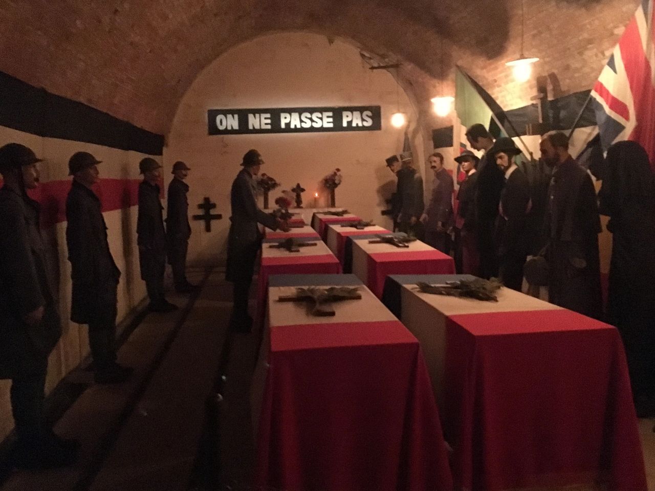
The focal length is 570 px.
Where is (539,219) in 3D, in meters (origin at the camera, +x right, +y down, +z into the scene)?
(1.84, -0.22, 4.91)

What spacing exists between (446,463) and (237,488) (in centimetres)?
109

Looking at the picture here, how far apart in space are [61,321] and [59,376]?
401 mm

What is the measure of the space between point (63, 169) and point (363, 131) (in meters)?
6.05

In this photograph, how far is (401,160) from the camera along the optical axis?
29.5ft

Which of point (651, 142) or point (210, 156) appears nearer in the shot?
point (651, 142)

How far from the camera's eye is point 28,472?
2.96 meters

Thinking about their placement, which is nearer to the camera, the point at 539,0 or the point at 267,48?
the point at 539,0

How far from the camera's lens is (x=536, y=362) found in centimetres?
227

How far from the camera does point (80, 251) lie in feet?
12.1

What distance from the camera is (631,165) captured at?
11.1 feet

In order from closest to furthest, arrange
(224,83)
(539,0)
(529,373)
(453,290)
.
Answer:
1. (529,373)
2. (453,290)
3. (539,0)
4. (224,83)

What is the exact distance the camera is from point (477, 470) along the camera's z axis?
2271mm

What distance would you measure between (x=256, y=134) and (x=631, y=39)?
657cm

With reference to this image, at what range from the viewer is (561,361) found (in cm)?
228

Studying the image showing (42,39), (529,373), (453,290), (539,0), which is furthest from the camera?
(539,0)

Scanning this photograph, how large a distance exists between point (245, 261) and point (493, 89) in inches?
135

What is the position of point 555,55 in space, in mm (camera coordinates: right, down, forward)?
(2011, -1677, 5008)

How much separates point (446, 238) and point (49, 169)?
4752mm

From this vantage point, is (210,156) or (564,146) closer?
(564,146)

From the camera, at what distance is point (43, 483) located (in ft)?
9.37

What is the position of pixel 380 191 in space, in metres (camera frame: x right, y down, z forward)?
(0.91, -0.94, 9.77)

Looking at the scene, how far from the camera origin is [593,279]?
3.77 meters
